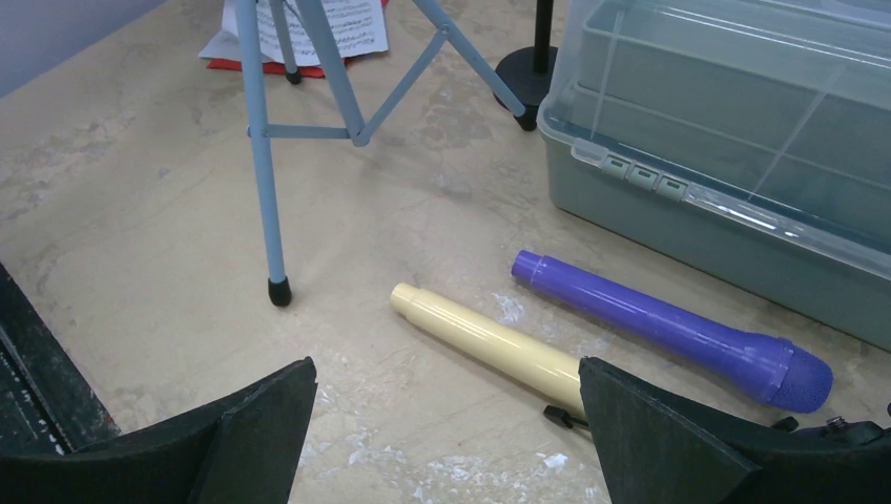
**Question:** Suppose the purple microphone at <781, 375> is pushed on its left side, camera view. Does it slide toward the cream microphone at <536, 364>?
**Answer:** no

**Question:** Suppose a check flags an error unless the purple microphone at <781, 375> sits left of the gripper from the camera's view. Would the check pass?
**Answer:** no

